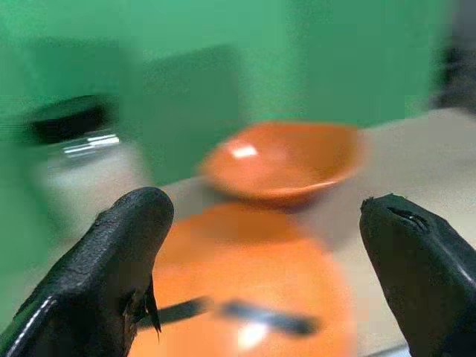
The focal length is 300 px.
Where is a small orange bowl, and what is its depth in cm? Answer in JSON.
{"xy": [275, 163], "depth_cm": 45.7}
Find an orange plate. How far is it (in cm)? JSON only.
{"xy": [281, 271], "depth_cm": 29.3}
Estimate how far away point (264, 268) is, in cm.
30.3
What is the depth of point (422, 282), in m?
0.07
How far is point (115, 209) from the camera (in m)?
0.08
